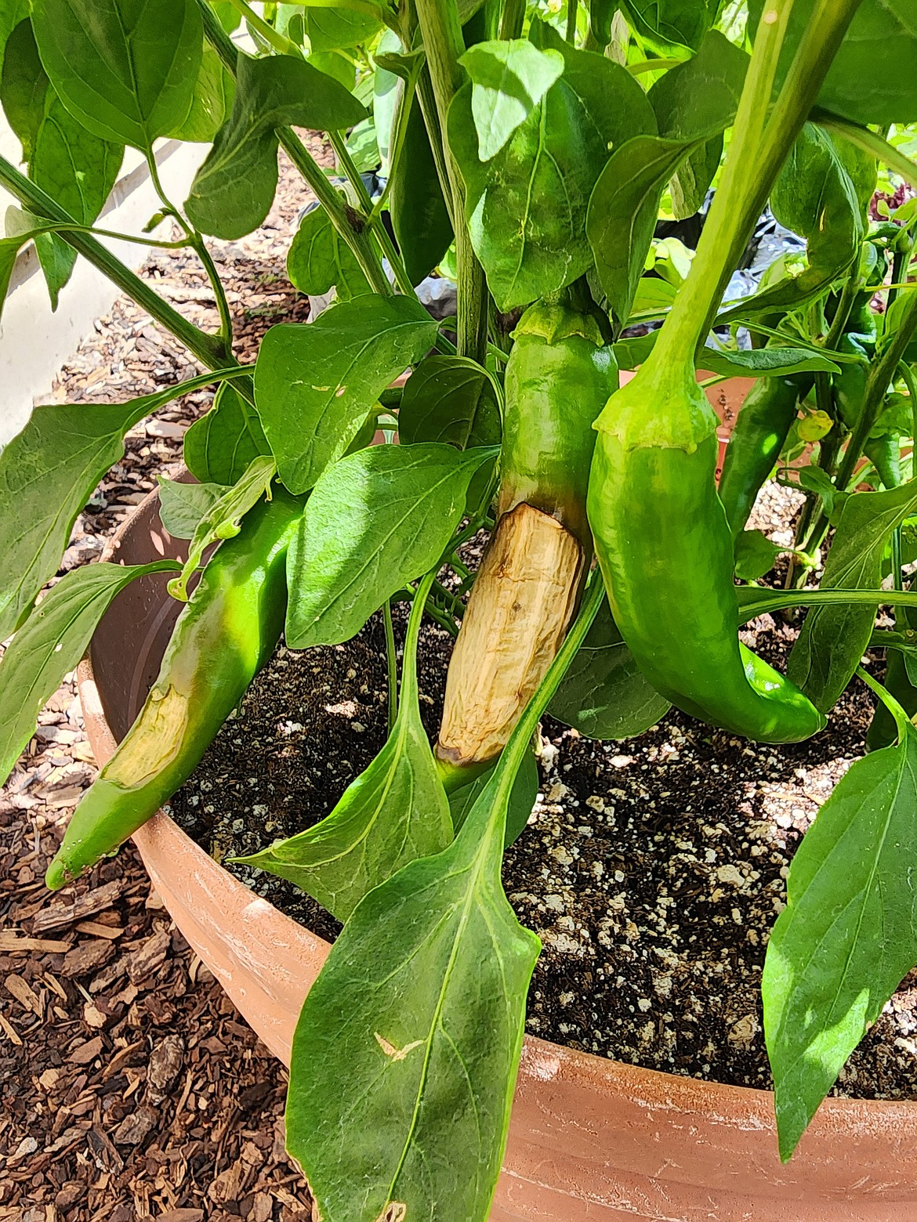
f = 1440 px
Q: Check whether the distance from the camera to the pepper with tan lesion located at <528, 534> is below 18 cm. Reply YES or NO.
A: NO
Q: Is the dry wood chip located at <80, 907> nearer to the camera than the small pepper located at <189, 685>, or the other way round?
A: the small pepper
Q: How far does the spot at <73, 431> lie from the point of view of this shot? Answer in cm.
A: 45.4 cm or so.
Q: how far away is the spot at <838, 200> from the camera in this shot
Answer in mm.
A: 411 mm from the camera.
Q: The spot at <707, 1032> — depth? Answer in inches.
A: I'd say 18.9 in.
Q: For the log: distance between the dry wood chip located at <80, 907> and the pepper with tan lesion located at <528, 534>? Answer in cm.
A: I get 34.3 cm.
